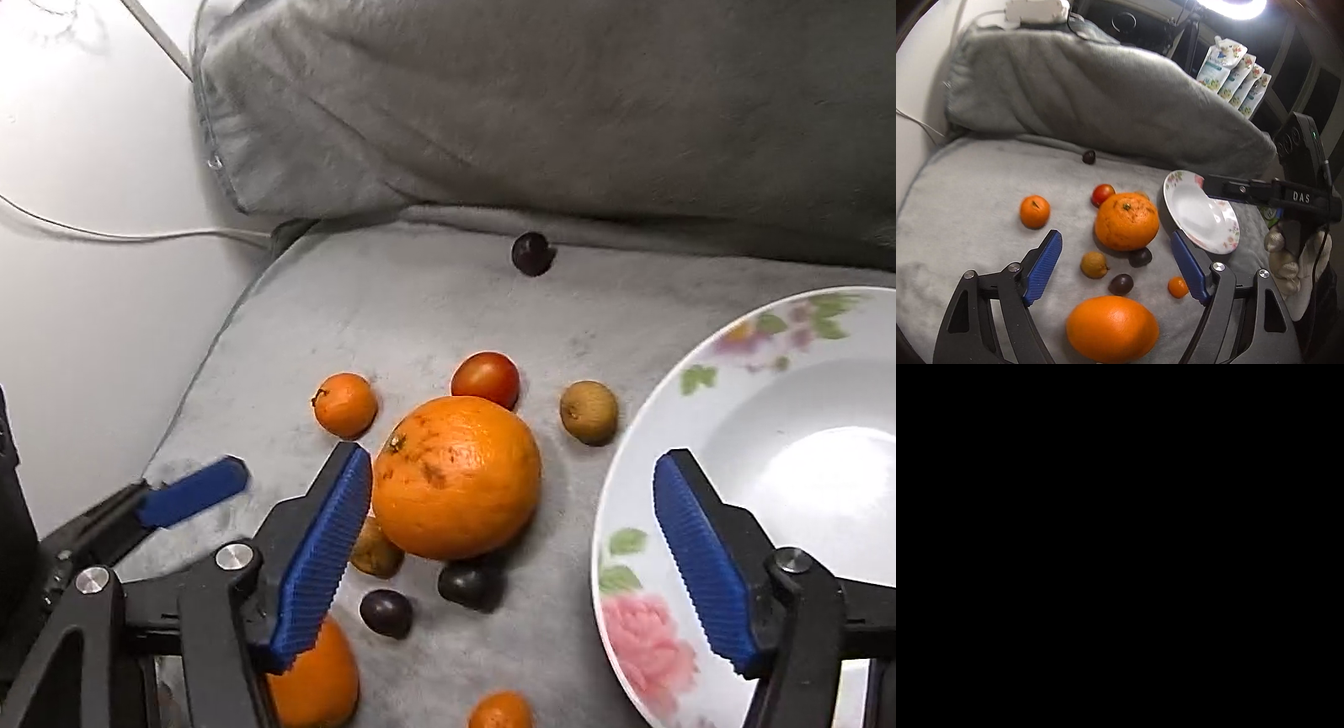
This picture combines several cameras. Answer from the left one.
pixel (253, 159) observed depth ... 38.9 cm.
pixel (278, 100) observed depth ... 34.5 cm.
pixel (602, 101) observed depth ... 18.2 cm.
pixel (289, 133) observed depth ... 37.4 cm.
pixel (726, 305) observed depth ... 21.3 cm.
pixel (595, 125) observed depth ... 19.6 cm.
